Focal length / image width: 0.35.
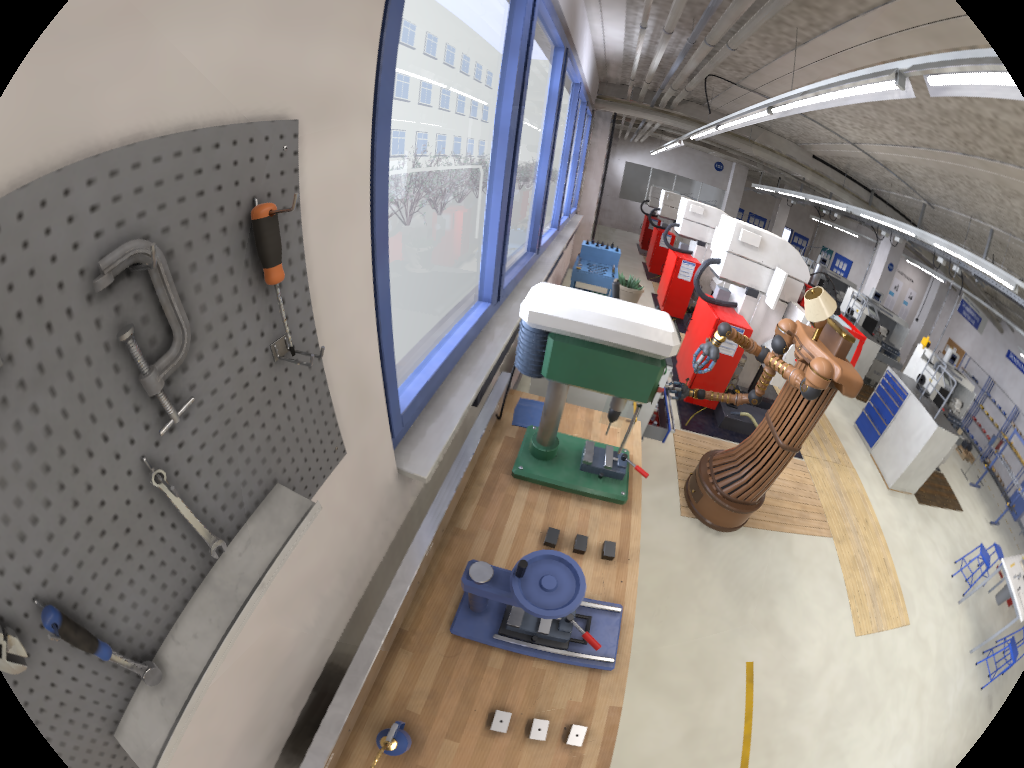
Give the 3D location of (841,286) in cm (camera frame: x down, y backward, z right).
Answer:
(-254.4, -612.2, 859.8)

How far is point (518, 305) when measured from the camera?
2031 mm

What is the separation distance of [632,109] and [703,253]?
8.205 ft

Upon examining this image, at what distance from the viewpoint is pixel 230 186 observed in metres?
0.265

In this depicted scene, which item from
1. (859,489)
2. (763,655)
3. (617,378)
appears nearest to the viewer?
(617,378)

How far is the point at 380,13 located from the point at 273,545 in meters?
0.877

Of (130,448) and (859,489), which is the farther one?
(859,489)

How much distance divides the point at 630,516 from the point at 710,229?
4.786 metres

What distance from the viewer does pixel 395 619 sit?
2.469ft

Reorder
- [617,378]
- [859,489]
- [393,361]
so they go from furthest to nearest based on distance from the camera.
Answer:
[859,489]
[617,378]
[393,361]

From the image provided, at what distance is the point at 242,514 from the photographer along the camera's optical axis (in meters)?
0.396

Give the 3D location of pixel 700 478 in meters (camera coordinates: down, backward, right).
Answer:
(0.648, -2.131, 1.293)

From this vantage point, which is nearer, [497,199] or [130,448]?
[130,448]

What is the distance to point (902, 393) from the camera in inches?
94.65

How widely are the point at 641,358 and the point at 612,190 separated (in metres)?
11.728

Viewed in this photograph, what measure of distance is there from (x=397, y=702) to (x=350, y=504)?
56.2 centimetres

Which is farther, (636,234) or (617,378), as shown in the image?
(636,234)

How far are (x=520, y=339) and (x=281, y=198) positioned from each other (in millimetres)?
815

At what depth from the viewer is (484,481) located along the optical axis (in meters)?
1.277

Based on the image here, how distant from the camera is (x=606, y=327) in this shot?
911 millimetres

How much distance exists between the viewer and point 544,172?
222.3 cm

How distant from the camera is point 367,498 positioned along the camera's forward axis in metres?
0.853

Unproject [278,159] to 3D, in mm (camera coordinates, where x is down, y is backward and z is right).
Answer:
(-284, -314, -295)
